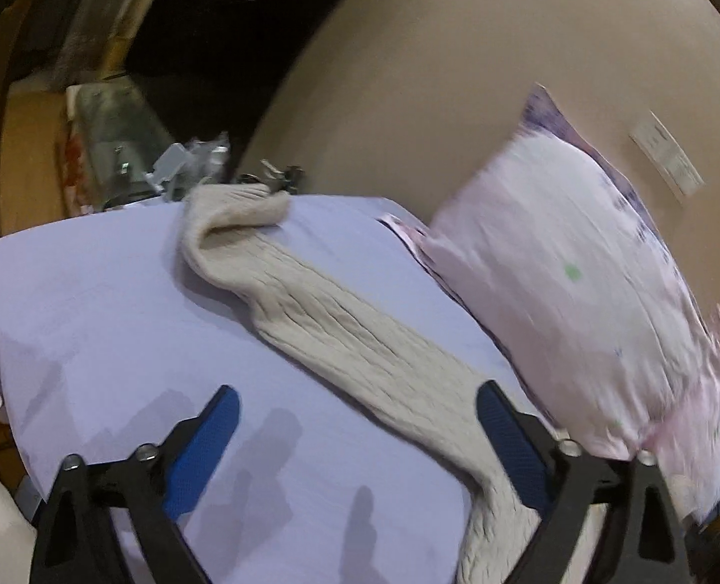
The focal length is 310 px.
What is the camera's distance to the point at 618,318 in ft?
1.081

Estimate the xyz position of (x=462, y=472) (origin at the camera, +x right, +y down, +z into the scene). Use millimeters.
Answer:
(78, 136, 196)

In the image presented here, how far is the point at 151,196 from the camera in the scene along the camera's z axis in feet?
1.697

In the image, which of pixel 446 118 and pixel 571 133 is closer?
pixel 571 133

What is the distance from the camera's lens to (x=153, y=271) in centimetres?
16.2

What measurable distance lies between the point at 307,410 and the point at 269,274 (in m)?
0.098

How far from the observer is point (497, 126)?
0.483m

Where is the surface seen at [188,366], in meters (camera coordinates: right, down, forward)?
(-0.089, 0.038, 0.140)

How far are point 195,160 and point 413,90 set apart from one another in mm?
461

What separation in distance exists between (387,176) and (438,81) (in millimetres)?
237

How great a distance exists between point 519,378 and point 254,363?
13.89 inches

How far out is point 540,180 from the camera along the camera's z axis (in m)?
0.382

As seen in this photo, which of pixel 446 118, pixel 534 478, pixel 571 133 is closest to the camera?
pixel 534 478

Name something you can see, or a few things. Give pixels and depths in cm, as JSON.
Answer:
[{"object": "long beige knitted garment", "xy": [360, 336], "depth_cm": 23.2}, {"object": "lavender bed sheet", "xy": [111, 286], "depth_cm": 13.4}, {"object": "beige wall", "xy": [435, 77], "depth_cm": 49.9}]

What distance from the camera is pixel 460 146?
526 mm

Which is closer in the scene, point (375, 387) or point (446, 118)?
point (375, 387)

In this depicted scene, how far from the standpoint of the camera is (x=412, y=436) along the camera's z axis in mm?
194

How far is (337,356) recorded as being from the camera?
203mm
